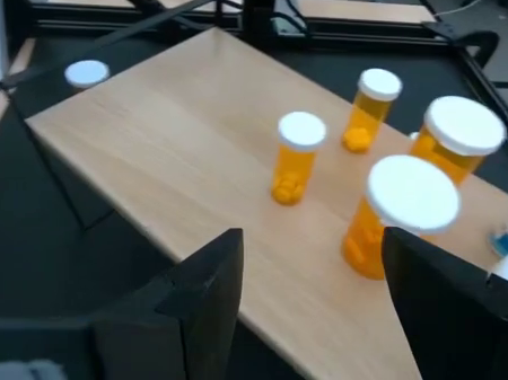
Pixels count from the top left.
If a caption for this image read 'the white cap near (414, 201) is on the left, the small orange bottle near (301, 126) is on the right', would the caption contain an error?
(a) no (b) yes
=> (b) yes
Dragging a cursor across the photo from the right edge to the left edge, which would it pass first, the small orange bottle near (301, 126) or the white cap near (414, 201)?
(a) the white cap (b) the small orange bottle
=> (a) the white cap
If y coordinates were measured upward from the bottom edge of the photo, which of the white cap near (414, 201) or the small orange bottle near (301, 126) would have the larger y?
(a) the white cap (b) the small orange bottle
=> (b) the small orange bottle
